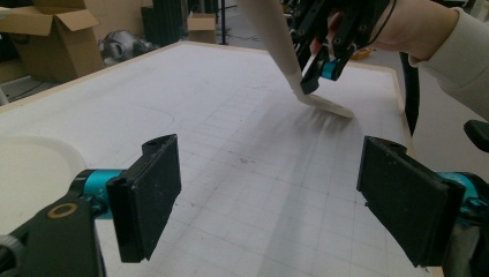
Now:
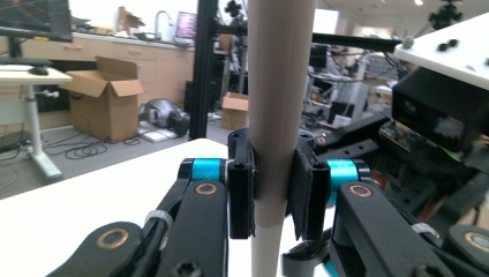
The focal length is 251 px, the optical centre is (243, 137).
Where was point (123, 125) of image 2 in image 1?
[87, 64]
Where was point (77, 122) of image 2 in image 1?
[34, 71]
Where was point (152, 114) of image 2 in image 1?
[115, 49]
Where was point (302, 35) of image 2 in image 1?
moved
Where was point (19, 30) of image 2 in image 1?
out of view
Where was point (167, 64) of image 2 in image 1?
out of view
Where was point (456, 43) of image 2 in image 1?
out of view
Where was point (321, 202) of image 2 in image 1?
on the gripper
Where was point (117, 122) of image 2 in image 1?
[79, 63]
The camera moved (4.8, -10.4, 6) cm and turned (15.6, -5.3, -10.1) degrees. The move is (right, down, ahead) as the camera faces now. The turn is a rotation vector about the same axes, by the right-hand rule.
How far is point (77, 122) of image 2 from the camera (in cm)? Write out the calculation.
Same point in image 1: (34, 71)
Lens distortion: small
Without the rotation = (34, 71) rotated by (-15.6, 5.3, 10.1) degrees = (86, 113)
Shift in x = 86 - 77 = 9 px, too small to triangulate
Depth by eye ~ 222.0 cm
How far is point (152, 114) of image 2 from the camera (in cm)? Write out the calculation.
Same point in image 1: (115, 49)
Lens distortion: small
Without the rotation = (115, 49) rotated by (-15.6, 5.3, 10.1) degrees = (160, 106)
Shift in x = 160 - 152 = 8 px, too small to triangulate
Depth by eye ~ 243.1 cm
